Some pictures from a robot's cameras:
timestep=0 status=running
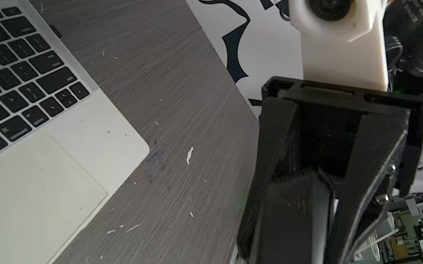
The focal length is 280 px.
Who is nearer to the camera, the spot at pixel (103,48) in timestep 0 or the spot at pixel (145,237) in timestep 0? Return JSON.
{"result": "spot at pixel (145,237) in timestep 0"}
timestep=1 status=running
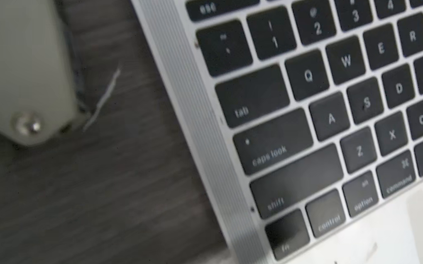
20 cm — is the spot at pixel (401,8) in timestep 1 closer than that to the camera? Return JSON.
{"result": true}
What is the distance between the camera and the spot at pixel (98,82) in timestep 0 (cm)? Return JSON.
{"result_cm": 39.6}
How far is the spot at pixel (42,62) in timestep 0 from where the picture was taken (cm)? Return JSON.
{"result_cm": 34.5}
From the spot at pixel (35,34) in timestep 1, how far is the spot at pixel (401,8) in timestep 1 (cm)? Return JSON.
{"result_cm": 13.3}
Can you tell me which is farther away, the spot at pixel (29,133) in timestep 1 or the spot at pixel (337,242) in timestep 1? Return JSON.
{"result": "spot at pixel (337,242) in timestep 1"}
